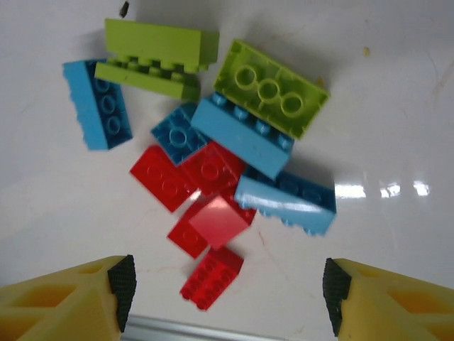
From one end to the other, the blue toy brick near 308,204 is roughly 0.062m.
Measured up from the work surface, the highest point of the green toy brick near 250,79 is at 0.022m.
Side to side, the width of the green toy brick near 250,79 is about 0.032m.
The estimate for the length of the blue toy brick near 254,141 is 0.063m.
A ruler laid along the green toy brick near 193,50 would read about 0.069m.
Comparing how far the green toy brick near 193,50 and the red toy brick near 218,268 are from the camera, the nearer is the green toy brick.
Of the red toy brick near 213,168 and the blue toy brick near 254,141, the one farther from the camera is the red toy brick.
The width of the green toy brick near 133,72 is 0.018m.
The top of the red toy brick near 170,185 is 0.022m above the work surface.
